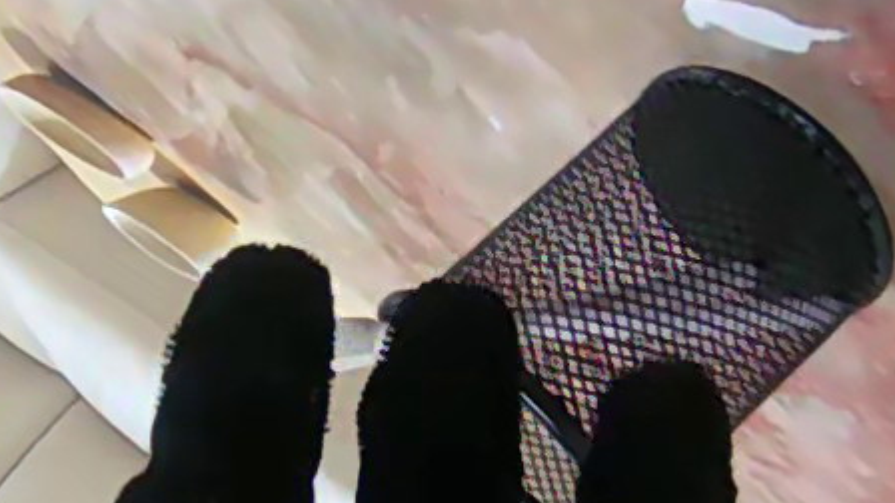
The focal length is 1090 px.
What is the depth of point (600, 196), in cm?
27.9
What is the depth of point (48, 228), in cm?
83.5
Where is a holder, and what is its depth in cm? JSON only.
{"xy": [676, 254], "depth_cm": 27.7}
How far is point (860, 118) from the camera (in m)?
0.243
